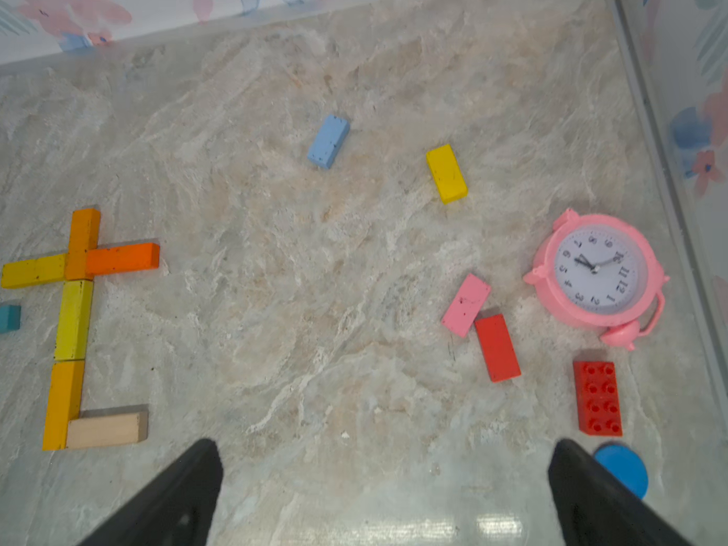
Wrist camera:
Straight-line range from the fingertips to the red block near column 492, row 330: 30 centimetres.
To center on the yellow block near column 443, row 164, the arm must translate right.
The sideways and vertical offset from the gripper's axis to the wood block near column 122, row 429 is 30 centimetres left and 25 centimetres down.
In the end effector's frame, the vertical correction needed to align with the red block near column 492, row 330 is 14 centimetres down.
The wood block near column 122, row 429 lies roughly 44 centimetres from the fingertips.
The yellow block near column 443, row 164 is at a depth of 42 centimetres.
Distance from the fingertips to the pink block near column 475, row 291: 31 centimetres.
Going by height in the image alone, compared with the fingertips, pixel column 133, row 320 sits higher.
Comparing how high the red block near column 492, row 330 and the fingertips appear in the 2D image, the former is higher.
